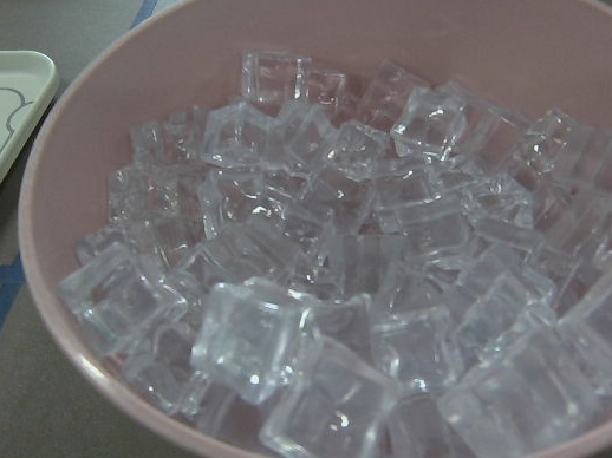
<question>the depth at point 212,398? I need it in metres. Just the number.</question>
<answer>0.137</answer>
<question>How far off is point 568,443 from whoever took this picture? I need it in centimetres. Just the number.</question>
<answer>10.6</answer>
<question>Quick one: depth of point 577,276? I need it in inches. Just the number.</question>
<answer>6.8</answer>
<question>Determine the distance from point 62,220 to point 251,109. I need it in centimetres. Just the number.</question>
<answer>9.0</answer>
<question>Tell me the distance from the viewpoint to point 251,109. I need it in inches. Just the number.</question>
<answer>8.7</answer>
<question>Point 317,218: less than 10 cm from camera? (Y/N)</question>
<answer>N</answer>
